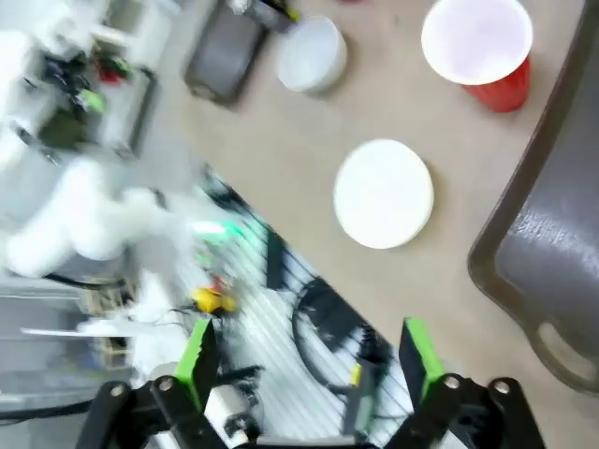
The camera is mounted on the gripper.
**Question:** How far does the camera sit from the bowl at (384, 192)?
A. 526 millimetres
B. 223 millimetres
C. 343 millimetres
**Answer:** C

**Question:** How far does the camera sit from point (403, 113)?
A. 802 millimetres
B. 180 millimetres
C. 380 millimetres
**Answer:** C

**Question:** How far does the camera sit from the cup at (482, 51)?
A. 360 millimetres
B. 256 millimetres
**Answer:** B

